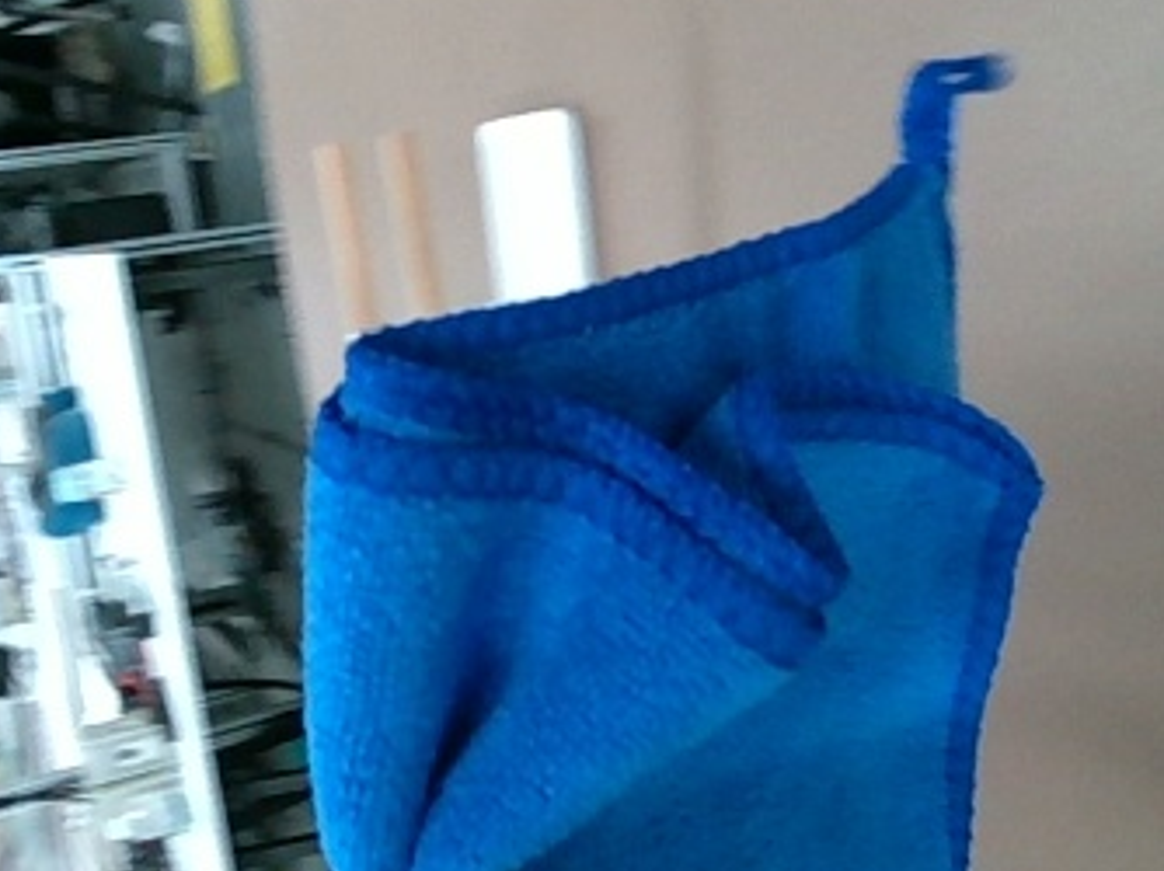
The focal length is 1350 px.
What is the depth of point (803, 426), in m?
0.14
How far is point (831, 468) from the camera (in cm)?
14.2
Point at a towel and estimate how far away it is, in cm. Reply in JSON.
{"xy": [663, 663], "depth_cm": 13.4}
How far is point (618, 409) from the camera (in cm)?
13.8
